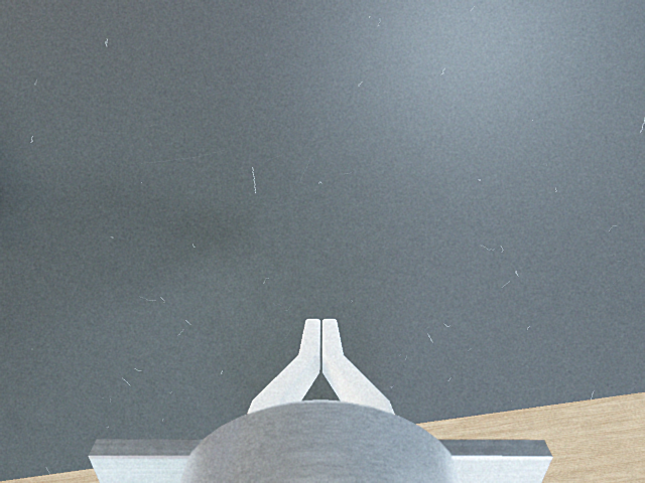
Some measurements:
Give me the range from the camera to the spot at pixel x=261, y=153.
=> Around 30.3 cm
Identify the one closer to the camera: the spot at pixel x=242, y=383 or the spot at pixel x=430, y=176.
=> The spot at pixel x=430, y=176
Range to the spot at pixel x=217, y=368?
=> Around 39.3 cm
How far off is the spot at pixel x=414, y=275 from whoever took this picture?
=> Around 35.5 cm
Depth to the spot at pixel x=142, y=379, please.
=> Around 39.5 cm
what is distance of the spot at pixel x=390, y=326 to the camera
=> Around 37.9 cm
